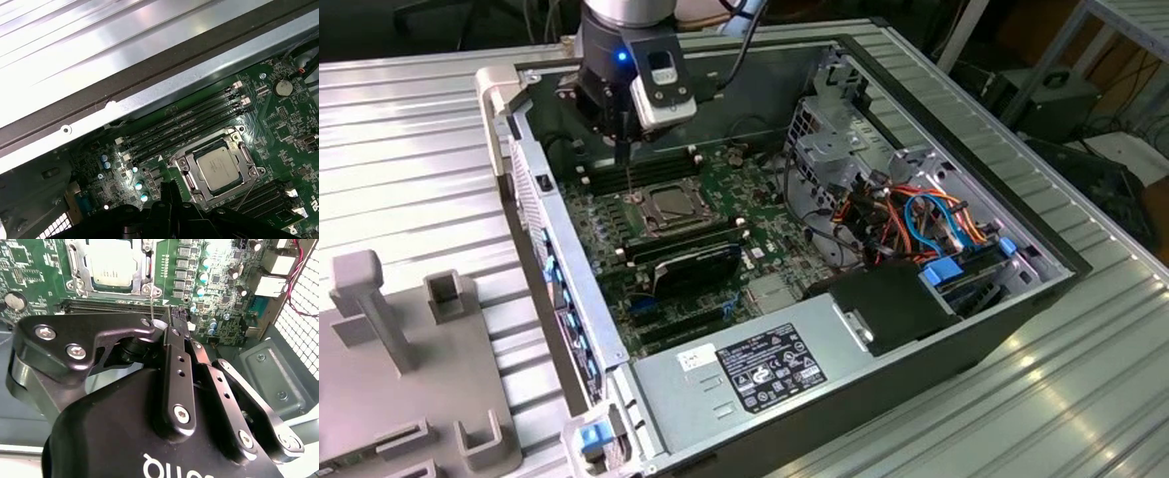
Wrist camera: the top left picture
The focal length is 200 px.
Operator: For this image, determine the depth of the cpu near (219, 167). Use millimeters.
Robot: Approximately 226 mm.
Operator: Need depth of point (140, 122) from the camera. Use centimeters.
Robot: Estimated at 23.6 cm.
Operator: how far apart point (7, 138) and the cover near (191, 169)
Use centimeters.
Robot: Estimated: 18.1 cm.
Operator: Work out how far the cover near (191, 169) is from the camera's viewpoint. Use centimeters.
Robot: Estimated at 22.7 cm.
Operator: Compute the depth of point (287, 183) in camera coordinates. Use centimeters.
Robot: Around 21.4 cm.
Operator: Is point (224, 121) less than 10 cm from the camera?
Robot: no
